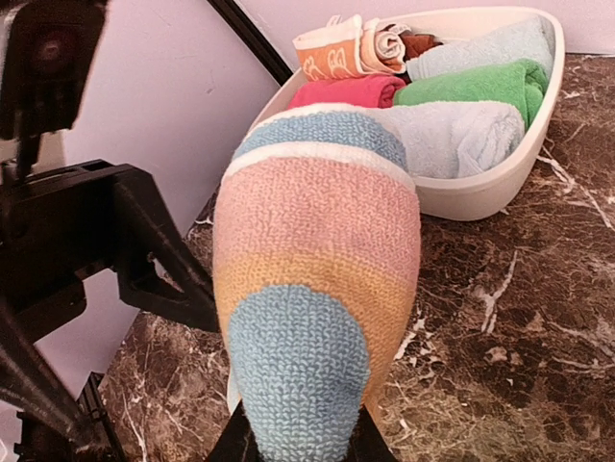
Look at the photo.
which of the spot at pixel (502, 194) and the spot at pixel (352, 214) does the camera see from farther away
The spot at pixel (502, 194) is deeper.
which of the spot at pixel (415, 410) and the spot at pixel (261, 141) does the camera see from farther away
The spot at pixel (415, 410) is deeper.
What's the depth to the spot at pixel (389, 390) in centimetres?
22.3cm or so.
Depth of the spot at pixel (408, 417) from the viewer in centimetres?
20.2cm, roughly.
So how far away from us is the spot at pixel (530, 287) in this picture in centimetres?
I'd estimate 19.9cm.
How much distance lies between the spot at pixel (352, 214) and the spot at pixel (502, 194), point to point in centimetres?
About 19.0cm.
